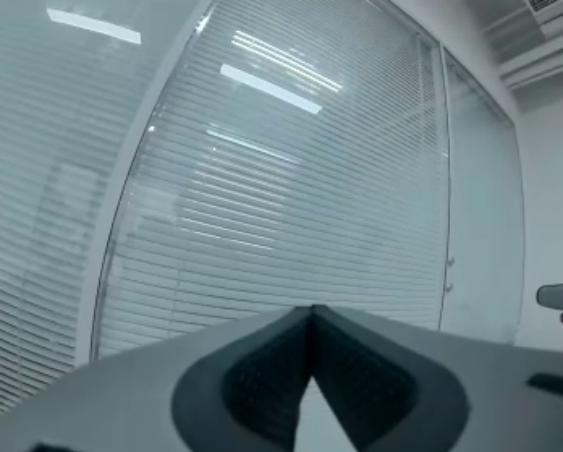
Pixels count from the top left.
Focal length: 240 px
The spot at (x=332, y=136) sits 608 mm from the camera.
From the lens, the spot at (x=319, y=57) is about 601 mm away.
From the viewpoint of this photo, the spot at (x=497, y=234) is 962 mm away.
